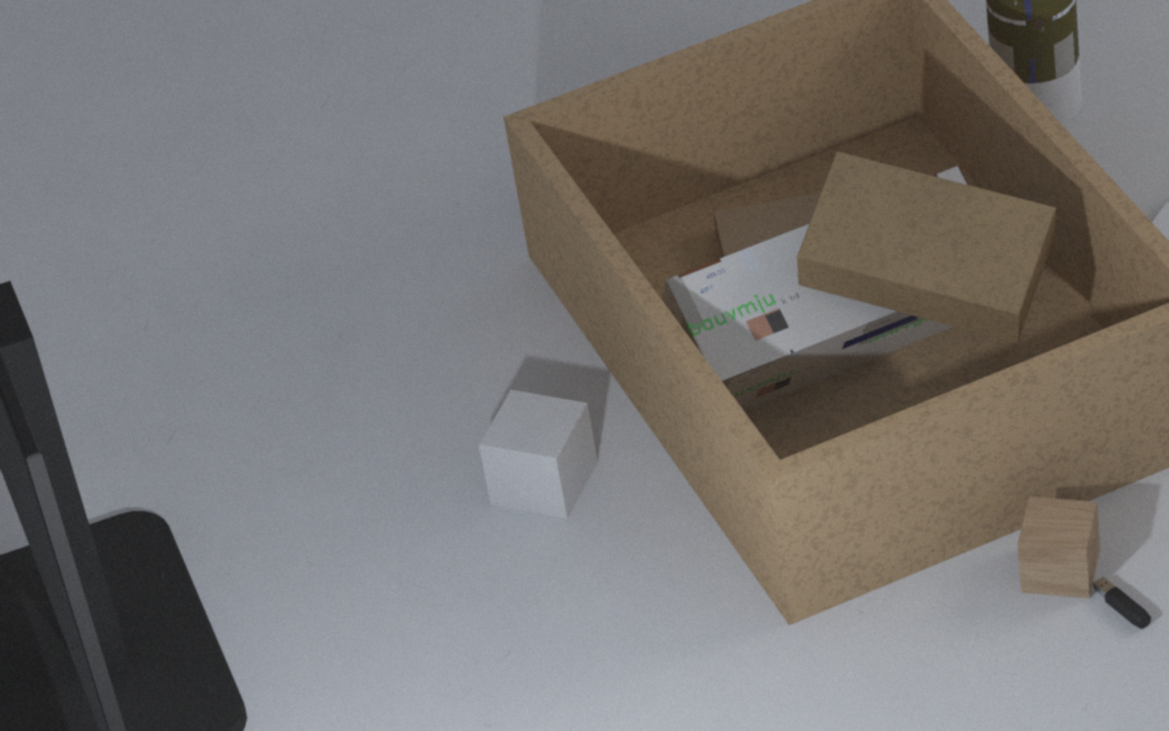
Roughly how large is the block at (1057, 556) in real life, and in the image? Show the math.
Real span ≈ 5.7 cm
Endpoints: (1054, 594), (1062, 499)
Span in the image = √((1062 - 1054)² + (594 - 499)²) = 95 px
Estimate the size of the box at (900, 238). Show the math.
Real span ≈ 14.5 cm
Endpoints: (812, 215), (1040, 276)
Span in the image = √((1040 - 812)² + (276 - 215)²) = 236 px
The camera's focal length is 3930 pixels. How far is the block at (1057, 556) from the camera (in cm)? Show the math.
Distance = focal length × real span / span in the image = 3930 × 5.7 / 95 = 235.8 cm
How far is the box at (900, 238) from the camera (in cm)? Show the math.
Distance = focal length × real span / span in the image = 3930 × 14.5 / 236 = 241.5 cm
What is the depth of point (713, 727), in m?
2.297
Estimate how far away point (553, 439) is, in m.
2.421
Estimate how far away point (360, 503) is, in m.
2.478
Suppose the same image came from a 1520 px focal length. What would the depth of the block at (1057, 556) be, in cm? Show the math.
Distance = focal length × real span / span in the image = 1520 × 5.7 / 95 = 91.2 cm
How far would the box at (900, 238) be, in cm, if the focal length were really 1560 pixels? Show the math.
Distance = focal length × real span / span in the image = 1560 × 14.5 / 236 = 95.8 cm
